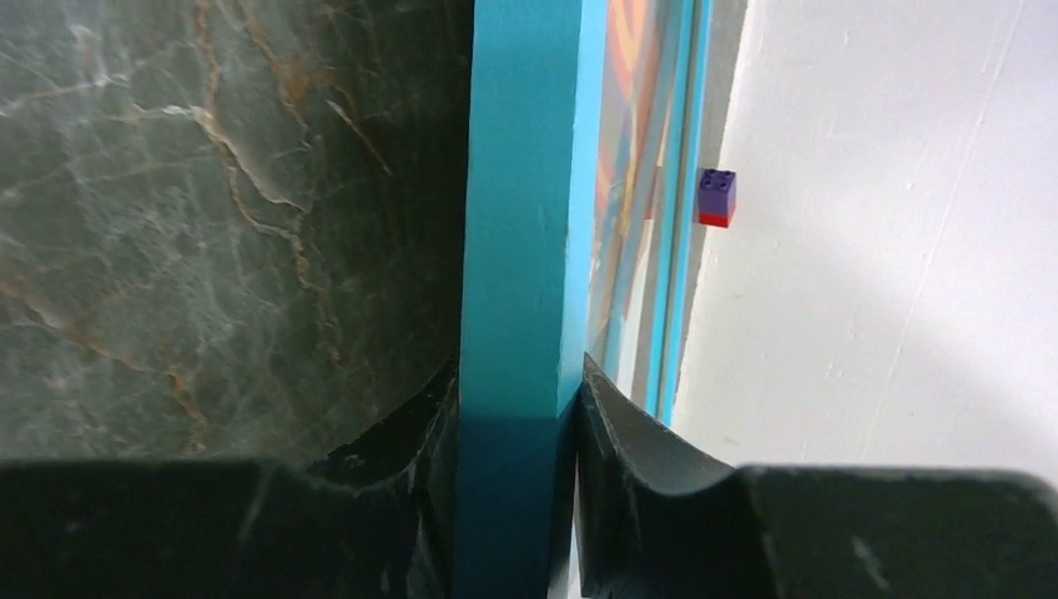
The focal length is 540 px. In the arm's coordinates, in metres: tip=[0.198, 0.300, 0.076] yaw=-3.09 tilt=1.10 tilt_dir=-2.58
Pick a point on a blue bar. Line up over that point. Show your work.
Blue bar: pixel (538, 38)
Going straight down, the gripper lands at: (342, 306)
Offset right in the picture ≈ -0.015 m (measured parallel to the ground, though from here the point appears right of the landing spot)
Offset up in the picture ≈ 0.081 m
Picture right, in the arm's axes = (cos(yaw), sin(yaw)) = (cos(-3.09), sin(-3.09)) = (-0.999, -0.052)
Picture up, in the arm's axes = (-sin(yaw), cos(yaw)) = (0.052, -0.999)
Move = offset right * picture right + offset up * picture up = -0.015 * (-0.999, -0.052) + 0.081 * (0.052, -0.999) = (0.019, -0.080) m
Target = tip + move = (0.198, 0.300) + (0.019, -0.080) = (0.217, 0.220) m
Distance to move = sqrt(0.019^2 + (-0.080)^2) = 0.082 m
Lined up before moving (within 0.02 m)? 0.082 >= 0.02, so no
